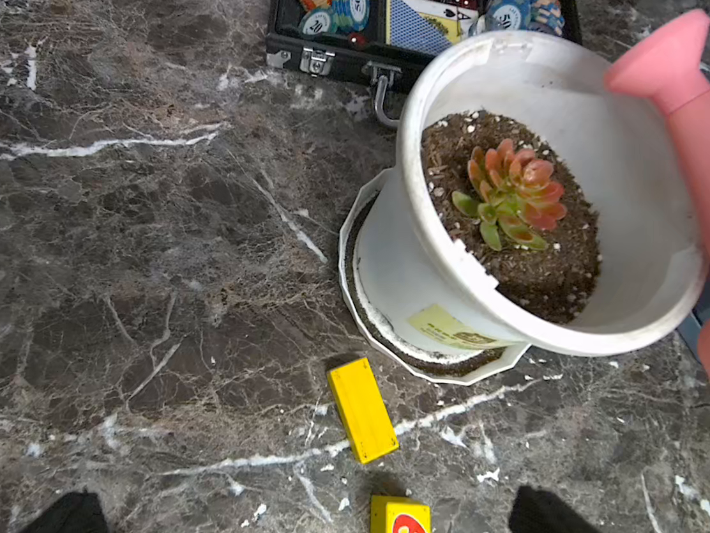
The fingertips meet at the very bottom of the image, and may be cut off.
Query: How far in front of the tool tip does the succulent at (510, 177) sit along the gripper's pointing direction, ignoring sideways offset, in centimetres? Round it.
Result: 17 centimeters
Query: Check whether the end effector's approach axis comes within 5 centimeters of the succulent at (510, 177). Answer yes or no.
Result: No
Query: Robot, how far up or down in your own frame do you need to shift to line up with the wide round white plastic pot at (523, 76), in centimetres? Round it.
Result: 7 centimeters up
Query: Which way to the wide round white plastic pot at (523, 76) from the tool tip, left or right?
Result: Right
